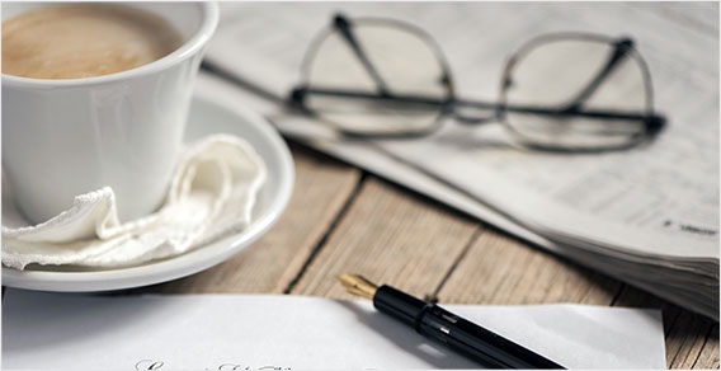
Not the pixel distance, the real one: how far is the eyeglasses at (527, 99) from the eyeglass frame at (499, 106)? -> About 1.3 cm.
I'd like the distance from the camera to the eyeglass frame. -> About 44.4 cm.
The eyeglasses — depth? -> About 45.0 cm.
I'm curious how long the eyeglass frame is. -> About 13.3 cm.
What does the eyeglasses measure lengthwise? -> About 12.8 cm.
